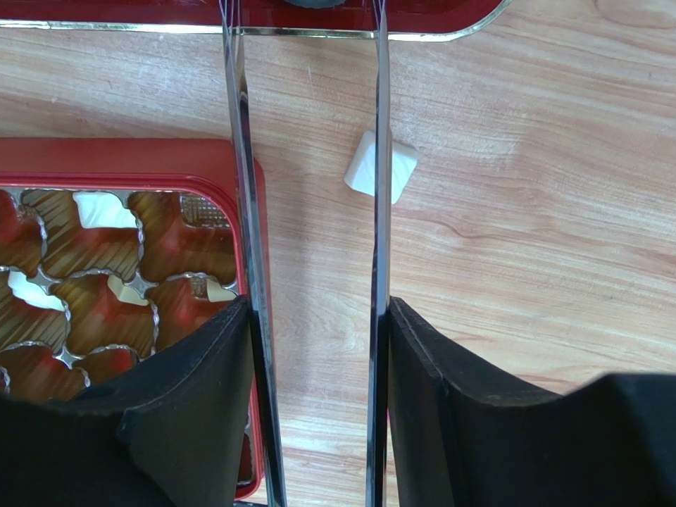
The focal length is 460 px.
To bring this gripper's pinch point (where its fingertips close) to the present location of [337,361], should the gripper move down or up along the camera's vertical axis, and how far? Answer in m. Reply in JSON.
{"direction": "down", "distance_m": 0.049}

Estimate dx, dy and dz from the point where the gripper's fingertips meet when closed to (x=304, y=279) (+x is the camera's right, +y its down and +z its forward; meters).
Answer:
(-0.011, -0.003, 0.098)

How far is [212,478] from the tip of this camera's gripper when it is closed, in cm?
7.2

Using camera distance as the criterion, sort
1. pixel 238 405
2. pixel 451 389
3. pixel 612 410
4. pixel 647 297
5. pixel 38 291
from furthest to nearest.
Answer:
pixel 647 297 → pixel 38 291 → pixel 238 405 → pixel 451 389 → pixel 612 410

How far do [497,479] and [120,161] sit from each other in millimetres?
175

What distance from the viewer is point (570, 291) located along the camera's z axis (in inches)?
9.89

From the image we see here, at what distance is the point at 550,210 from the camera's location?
0.751 ft

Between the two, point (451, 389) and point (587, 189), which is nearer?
point (451, 389)

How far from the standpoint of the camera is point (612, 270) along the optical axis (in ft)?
0.805

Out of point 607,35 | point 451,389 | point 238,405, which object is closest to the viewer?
point 451,389

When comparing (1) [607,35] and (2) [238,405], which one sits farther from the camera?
(1) [607,35]

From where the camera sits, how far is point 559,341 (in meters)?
0.268

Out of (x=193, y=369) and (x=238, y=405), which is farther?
(x=238, y=405)

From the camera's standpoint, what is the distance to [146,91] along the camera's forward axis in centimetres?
20.0

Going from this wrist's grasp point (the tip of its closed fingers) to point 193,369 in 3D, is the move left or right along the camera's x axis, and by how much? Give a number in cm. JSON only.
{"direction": "left", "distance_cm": 2.0}

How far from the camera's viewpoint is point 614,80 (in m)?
0.200

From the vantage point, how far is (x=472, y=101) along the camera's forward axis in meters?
0.204

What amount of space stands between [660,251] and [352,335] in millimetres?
167

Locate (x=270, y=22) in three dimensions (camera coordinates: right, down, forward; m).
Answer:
(-0.027, -0.092, 0.178)

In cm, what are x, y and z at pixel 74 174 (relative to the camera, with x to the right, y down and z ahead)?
(-9.8, -2.9, 16.4)

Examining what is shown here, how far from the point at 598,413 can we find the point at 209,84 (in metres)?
0.201

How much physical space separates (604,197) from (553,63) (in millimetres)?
72

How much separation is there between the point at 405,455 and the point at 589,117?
18.2 centimetres

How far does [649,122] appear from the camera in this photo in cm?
20.9

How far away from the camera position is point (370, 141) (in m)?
0.211

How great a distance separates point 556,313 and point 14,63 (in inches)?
11.75

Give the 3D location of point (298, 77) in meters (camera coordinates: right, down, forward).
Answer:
(-0.017, -0.078, 0.198)
